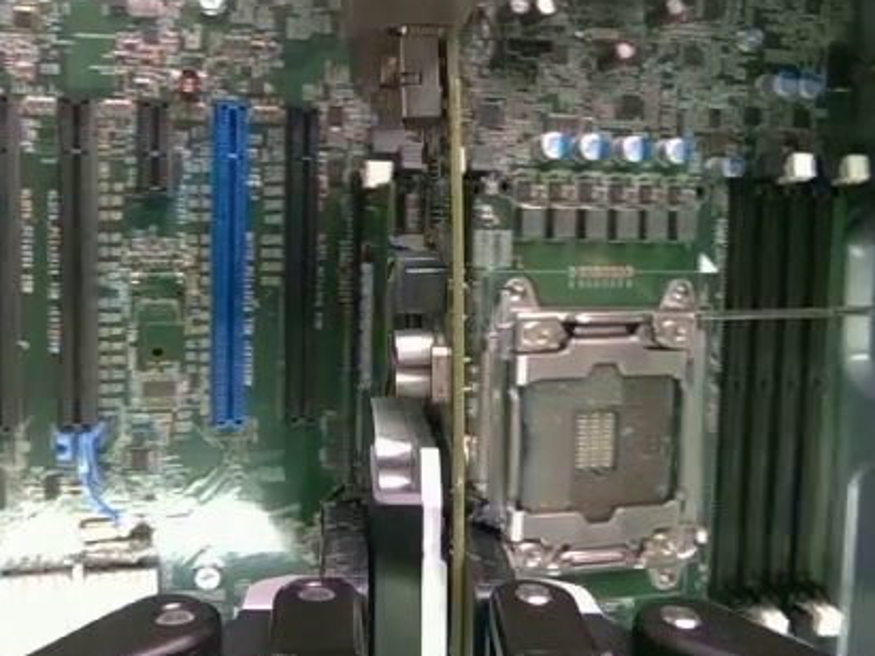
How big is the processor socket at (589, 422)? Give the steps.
Real span ≈ 8.3 cm
Opposite edges: (587, 568), (591, 311)
Apparent span = √((591 - 587)² + (568 - 311)²) = 257 px
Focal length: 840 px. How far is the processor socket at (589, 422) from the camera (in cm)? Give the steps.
Depth = focal length · real span / apparent span = 840 · 8.3 / 257 = 27.1 cm
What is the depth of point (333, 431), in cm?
24.9
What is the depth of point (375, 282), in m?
0.241
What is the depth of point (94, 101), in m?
0.230
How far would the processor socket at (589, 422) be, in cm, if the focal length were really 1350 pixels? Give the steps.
Depth = focal length · real span / apparent span = 1350 · 8.3 / 257 = 43.6 cm
